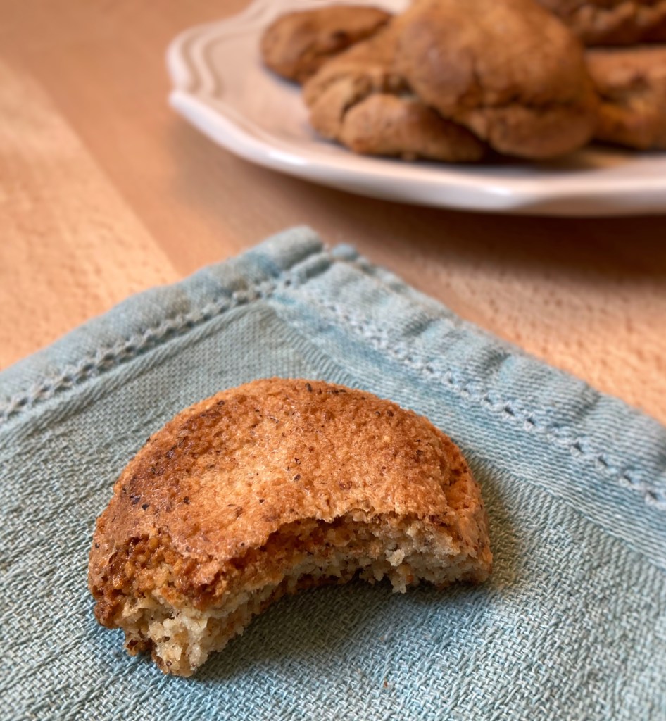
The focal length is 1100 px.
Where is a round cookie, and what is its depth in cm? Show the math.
Pixel: (276, 514)
Endpoints: (89, 569), (463, 462)
Span in pixels = sqrt((463 - 89)^2 + (569 - 462)^2) = 389 px
Real span ≈ 6.2 cm
Distance from the camera = focal length * real span / span in pixels = 1100 * 6.2 / 389 = 17.5 cm
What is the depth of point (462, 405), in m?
0.204
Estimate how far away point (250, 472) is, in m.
0.179
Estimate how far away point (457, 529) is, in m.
0.175
